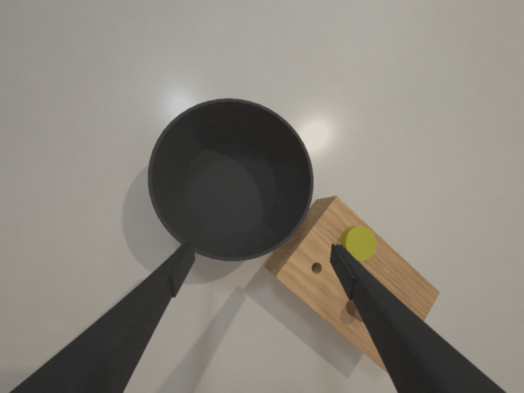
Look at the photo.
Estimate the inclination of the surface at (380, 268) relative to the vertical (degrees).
90 deg
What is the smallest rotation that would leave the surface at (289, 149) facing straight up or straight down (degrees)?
81 deg
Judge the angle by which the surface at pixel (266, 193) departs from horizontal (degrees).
0 deg
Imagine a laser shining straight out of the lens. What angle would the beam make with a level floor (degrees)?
76 deg
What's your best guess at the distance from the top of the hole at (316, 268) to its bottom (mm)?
12 millimeters
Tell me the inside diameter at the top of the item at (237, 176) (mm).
107 millimeters
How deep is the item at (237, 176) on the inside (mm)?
47 millimeters
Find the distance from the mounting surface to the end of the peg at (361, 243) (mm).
8 millimeters
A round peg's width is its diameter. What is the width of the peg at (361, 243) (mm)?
27 millimeters
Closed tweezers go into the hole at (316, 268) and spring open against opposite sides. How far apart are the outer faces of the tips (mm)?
9 millimeters
